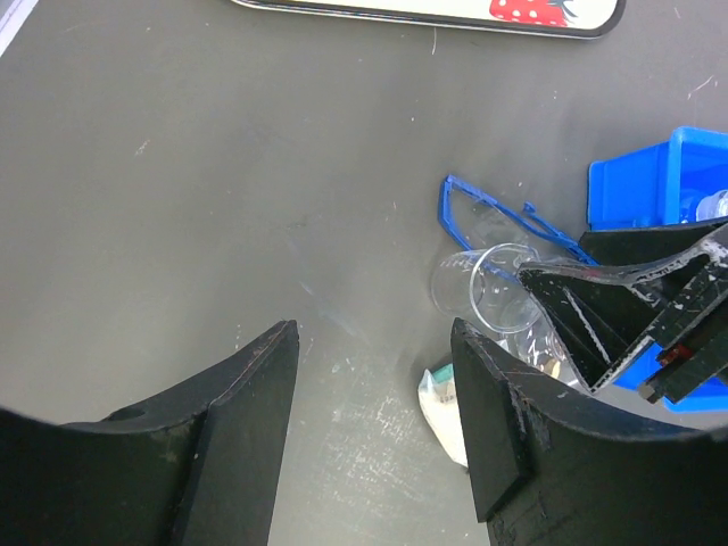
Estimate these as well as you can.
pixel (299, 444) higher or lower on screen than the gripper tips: lower
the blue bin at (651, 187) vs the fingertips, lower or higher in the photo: higher
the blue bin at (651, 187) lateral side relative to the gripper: right
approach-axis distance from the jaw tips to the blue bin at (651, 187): 0.18 metres
